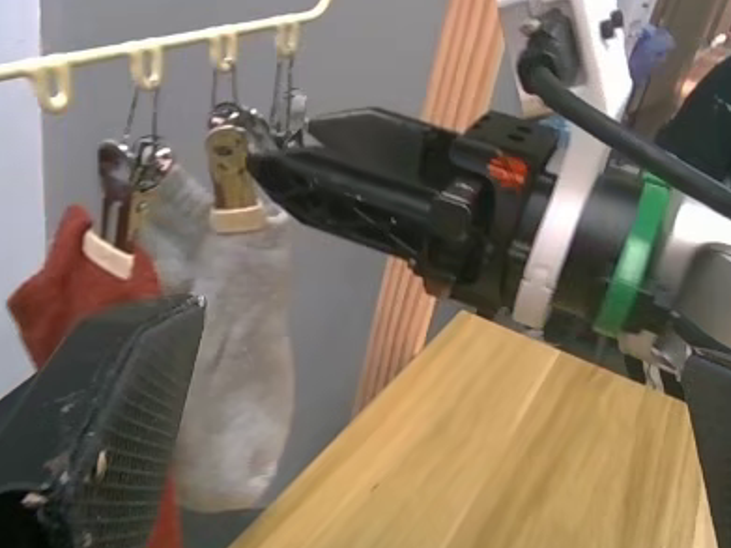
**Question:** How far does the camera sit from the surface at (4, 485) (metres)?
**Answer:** 0.062 m.

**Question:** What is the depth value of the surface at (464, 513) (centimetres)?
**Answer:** 48.4 cm.

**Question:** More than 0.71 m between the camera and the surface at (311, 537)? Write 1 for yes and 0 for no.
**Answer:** 0

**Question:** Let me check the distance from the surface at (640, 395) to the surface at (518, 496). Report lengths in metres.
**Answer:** 0.191 m.

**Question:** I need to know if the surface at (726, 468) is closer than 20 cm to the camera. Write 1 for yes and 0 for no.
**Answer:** 1

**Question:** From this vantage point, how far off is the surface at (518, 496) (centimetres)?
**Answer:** 50.5 cm.

